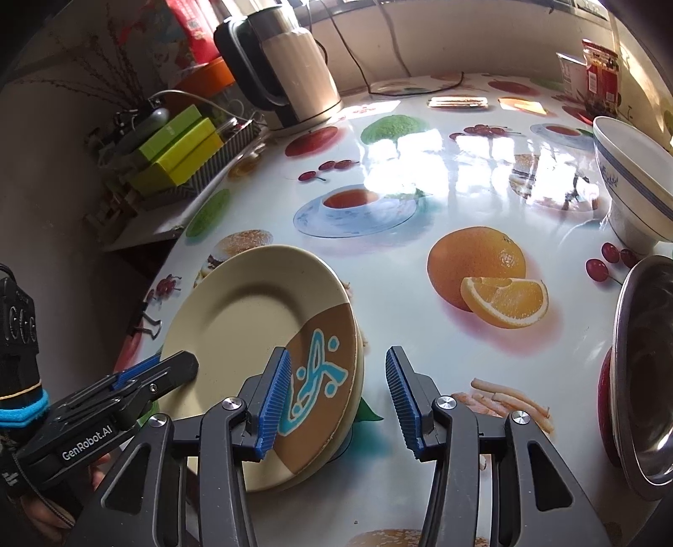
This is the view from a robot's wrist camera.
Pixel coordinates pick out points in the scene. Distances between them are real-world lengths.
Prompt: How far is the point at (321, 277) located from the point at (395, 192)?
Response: 11.8 cm

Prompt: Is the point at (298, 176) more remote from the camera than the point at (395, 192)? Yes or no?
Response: yes

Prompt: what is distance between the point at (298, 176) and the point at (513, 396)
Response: 28.9 cm

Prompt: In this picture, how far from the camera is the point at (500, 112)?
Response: 22.9 cm

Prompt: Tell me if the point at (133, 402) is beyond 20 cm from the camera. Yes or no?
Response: no

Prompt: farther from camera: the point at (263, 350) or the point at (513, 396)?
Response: the point at (263, 350)

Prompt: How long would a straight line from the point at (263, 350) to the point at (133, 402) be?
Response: 8.2 cm

